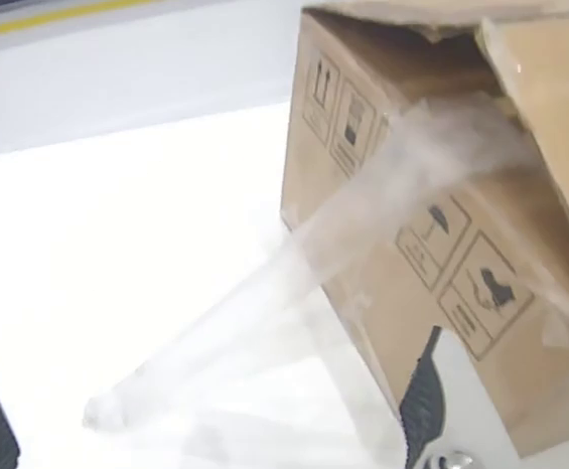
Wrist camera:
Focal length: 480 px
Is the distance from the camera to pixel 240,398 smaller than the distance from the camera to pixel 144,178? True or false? true
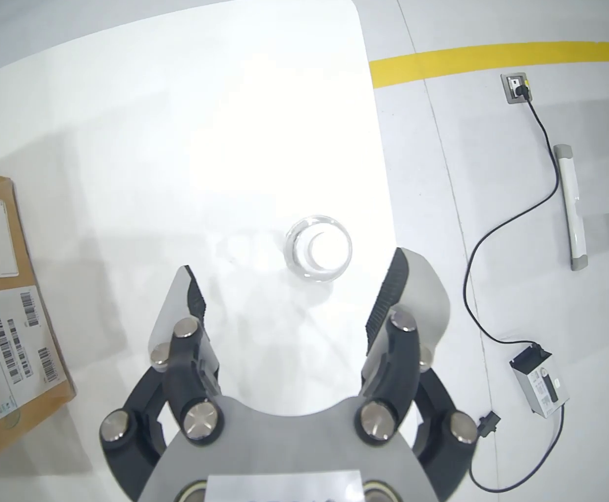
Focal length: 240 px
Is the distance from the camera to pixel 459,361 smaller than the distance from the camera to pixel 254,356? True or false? false
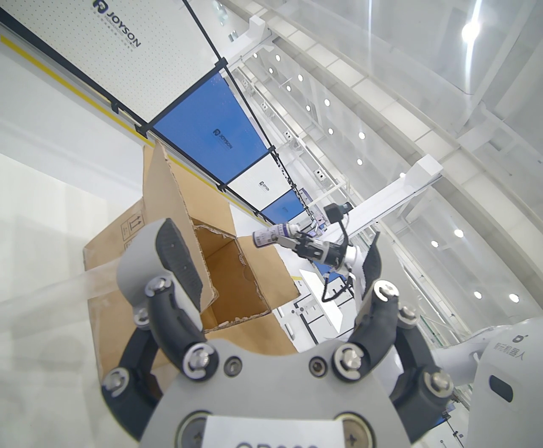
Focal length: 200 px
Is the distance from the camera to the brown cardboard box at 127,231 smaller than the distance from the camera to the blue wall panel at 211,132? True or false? true
